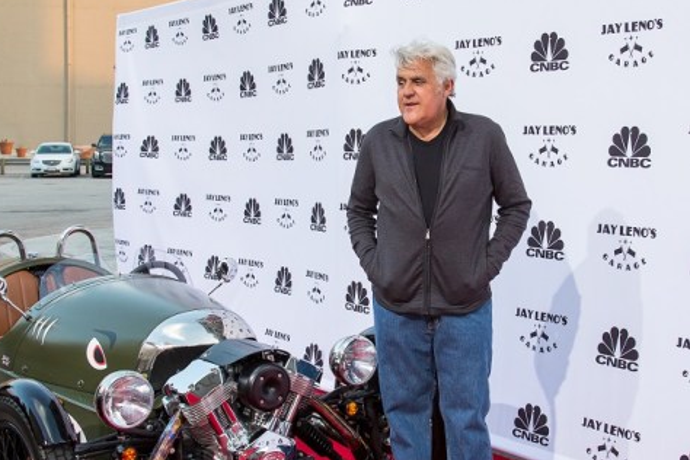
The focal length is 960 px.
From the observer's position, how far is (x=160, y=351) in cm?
403

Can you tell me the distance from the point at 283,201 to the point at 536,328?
94.2 inches

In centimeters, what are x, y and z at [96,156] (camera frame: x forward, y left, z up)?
(3468, 875, 259)

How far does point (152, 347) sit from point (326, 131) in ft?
8.32

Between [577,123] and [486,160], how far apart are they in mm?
1108

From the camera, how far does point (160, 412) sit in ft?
12.5

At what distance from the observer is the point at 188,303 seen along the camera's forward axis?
177 inches

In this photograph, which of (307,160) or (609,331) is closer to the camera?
(609,331)

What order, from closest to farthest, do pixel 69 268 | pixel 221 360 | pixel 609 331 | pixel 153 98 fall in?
1. pixel 221 360
2. pixel 609 331
3. pixel 69 268
4. pixel 153 98

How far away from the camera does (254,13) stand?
6.97 meters

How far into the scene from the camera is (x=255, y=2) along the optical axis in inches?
273

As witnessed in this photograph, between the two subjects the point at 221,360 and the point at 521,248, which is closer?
the point at 221,360

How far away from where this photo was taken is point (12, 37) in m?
42.6

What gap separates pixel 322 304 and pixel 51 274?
1722 mm

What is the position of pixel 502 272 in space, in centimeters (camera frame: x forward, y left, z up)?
(506, -84, -23)

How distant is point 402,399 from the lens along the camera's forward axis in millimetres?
3880

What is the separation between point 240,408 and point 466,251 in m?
1.05

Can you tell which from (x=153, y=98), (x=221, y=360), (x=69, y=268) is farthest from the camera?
(x=153, y=98)

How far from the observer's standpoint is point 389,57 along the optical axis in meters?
5.68

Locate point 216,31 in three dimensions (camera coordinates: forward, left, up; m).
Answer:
(7.49, 0.98, 1.52)

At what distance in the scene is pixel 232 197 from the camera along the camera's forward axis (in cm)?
726

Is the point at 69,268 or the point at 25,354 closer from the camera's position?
the point at 25,354

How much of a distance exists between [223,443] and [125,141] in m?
5.70
